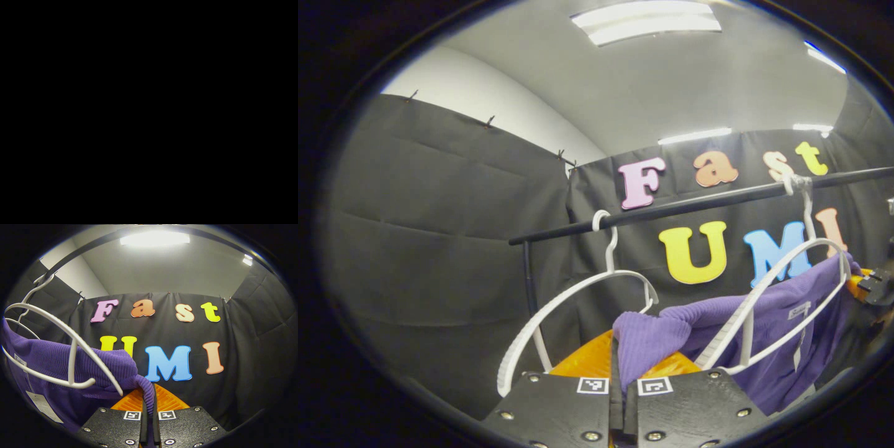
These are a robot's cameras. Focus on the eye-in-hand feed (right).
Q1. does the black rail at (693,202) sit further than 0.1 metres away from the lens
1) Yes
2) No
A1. 1

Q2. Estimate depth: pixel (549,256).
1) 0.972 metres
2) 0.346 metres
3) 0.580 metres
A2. 1

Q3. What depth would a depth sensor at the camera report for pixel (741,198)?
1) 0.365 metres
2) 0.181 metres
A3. 2

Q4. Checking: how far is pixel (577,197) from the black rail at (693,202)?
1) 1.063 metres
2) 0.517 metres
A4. 1

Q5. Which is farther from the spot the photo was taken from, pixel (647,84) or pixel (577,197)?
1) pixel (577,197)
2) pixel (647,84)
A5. 2

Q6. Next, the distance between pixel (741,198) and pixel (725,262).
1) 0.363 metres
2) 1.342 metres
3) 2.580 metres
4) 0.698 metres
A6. 4

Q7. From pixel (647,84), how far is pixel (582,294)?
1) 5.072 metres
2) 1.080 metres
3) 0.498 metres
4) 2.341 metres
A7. 4

